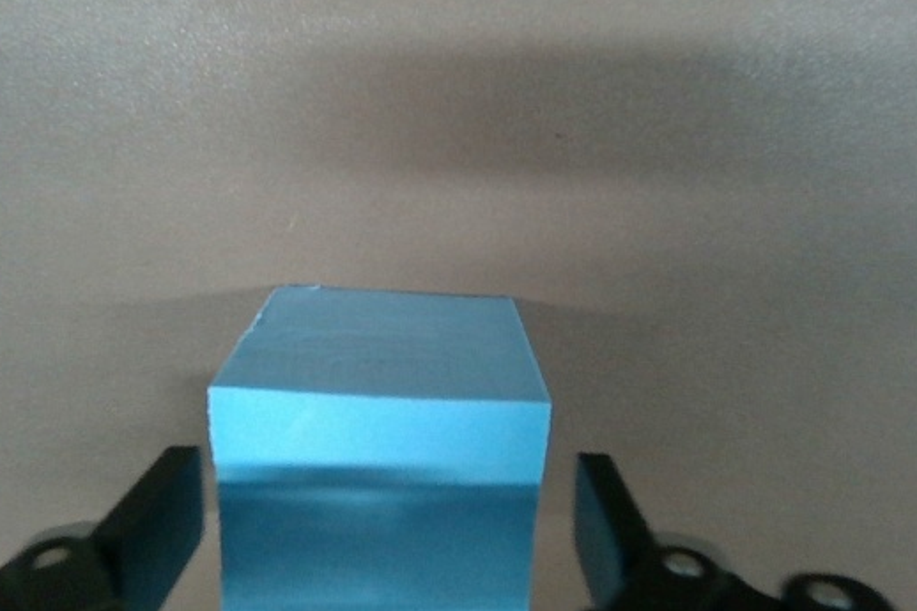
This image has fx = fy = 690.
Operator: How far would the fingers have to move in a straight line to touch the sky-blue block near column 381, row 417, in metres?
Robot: ~0.060m
